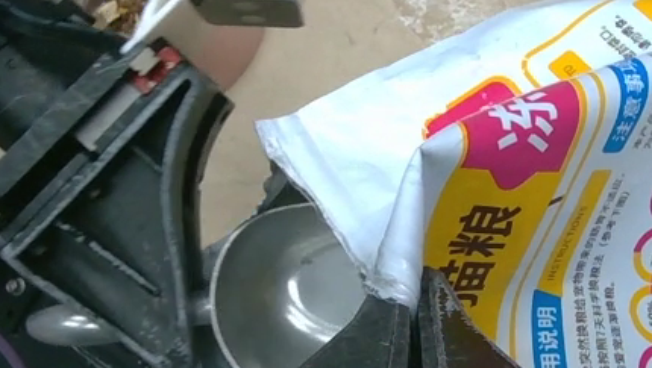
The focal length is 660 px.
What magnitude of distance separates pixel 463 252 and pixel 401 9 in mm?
326

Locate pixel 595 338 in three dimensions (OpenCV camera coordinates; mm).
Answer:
(80, 46, 186)

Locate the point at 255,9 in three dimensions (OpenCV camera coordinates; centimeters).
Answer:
(-2.7, -6.9, 27.2)

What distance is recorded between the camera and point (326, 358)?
9.2 cm

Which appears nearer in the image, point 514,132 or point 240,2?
point 514,132

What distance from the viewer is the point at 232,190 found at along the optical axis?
19.18 inches

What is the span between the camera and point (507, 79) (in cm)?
18.1

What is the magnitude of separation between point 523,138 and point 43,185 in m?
0.187

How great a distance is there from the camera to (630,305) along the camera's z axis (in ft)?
0.627

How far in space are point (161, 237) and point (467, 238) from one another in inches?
5.90

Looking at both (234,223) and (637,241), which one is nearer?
(637,241)

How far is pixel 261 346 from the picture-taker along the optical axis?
0.259 meters

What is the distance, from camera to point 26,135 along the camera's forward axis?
257 millimetres

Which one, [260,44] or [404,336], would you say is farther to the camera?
[260,44]

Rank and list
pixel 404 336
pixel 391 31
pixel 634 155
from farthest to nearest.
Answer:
pixel 391 31 → pixel 634 155 → pixel 404 336

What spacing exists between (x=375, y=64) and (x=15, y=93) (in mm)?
247

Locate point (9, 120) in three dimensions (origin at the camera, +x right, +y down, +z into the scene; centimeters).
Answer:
(-11.8, -2.4, 26.9)

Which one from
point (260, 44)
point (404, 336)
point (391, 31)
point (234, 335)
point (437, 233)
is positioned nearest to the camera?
point (404, 336)

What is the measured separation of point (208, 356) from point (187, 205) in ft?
0.208

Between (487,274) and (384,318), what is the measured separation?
7.0 cm

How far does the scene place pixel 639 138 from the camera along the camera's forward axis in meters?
0.179

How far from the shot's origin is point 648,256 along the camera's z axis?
0.193 m

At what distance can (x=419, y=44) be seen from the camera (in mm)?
446
